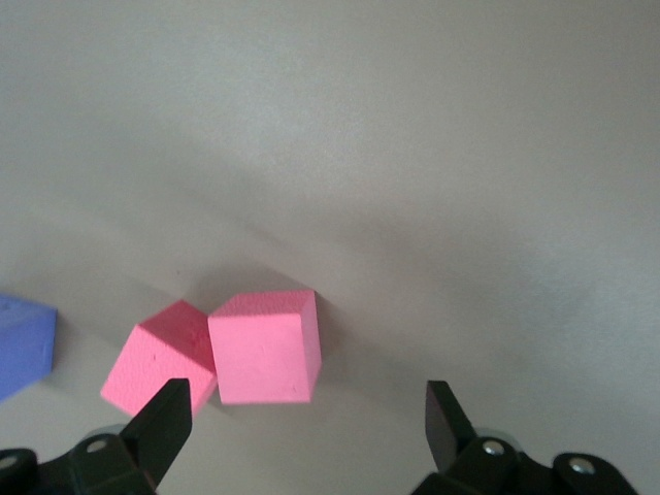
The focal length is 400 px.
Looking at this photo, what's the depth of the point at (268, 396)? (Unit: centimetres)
approximately 25.7 centimeters

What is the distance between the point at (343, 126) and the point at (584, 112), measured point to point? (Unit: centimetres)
approximately 16.1 centimeters

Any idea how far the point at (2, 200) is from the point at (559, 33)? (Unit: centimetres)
approximately 42.7 centimeters

